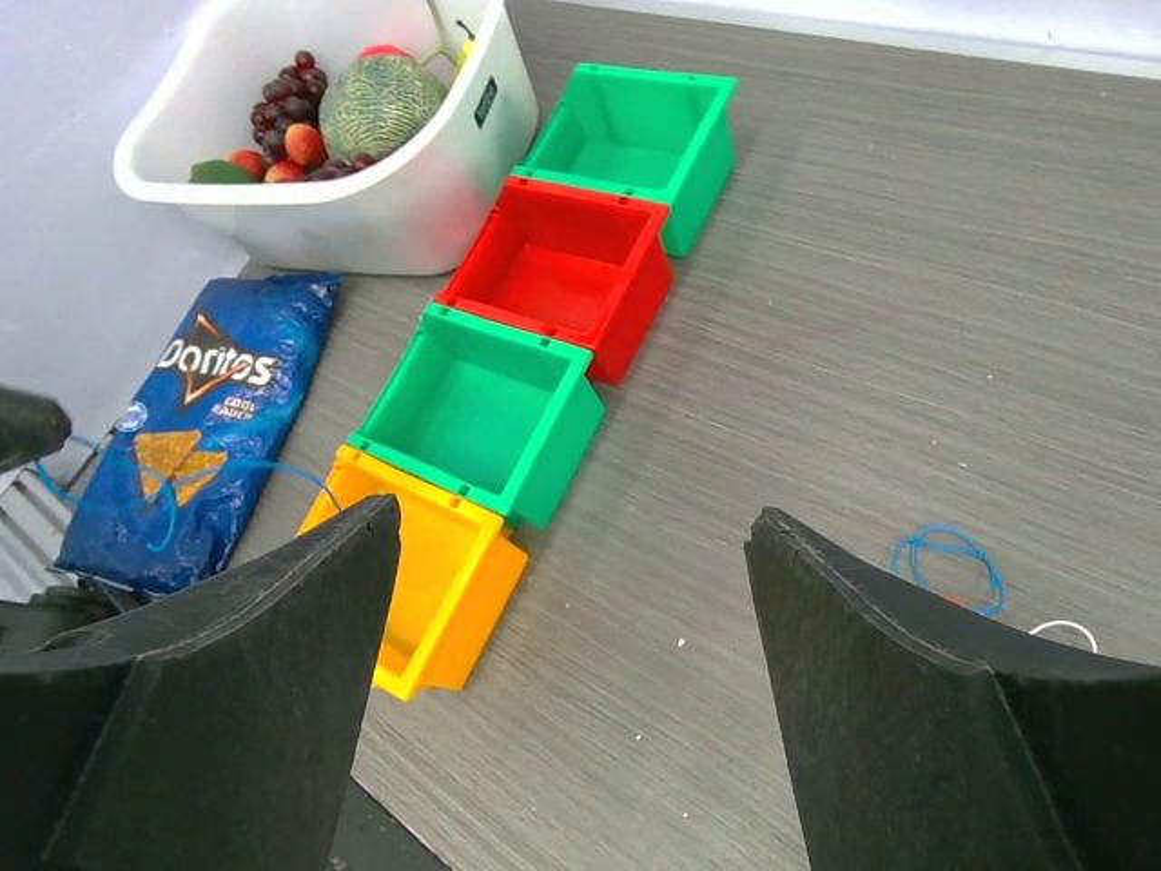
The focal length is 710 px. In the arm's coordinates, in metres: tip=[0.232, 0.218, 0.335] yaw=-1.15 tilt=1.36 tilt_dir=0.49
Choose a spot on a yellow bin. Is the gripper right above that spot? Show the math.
Yellow bin: pixel (448, 636)
Where the gripper would land: (750, 702)
Error right in the image: about -0.168 m
Error up in the image: about 0.036 m
Image right, in the arm's axes = (cos(yaw), sin(yaw)) = (cos(-1.15), sin(-1.15)) = (0.408, -0.913)
Image up, in the arm's axes = (-sin(yaw), cos(yaw)) = (0.913, 0.408)
Move = error right * image right + error up * image up = -0.168 * (0.408, -0.913) + 0.036 * (0.913, 0.408) = (-0.036, 0.168) m
New position = tip + move = (0.232, 0.218) + (-0.036, 0.168) = (0.196, 0.386) m
Length of the move = sqrt((-0.036)^2 + 0.168^2) = 0.172 m
Lined up (within 0.02 m)? 0.172 >= 0.02, so no
